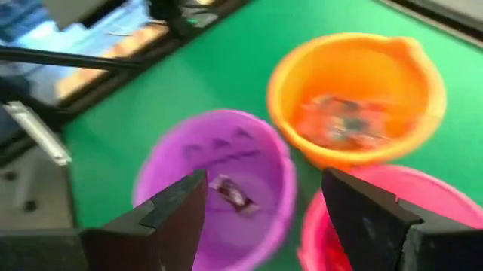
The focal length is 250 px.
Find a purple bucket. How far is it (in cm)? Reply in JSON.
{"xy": [223, 142], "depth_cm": 34.1}
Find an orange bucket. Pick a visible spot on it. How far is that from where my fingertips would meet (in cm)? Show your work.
Where the fingertips would meet: pixel (269, 178), depth ≈ 10.9 cm
Orange bucket: pixel (359, 67), depth ≈ 31.4 cm
Forward = object depth - fingertip depth = 31.4 - 10.9 = 20.5 cm
Right of the fingertips ≈ 13.6 cm
Down from the fingertips ≈ -10.8 cm
Straight-line distance = √(forward² + right² + down²) = √(20.5² + 13.6² + (-10.8)²) = 26.9 cm
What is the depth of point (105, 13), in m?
0.74
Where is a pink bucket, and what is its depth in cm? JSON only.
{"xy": [416, 187], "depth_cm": 23.0}
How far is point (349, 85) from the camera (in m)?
0.33
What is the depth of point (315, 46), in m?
0.30
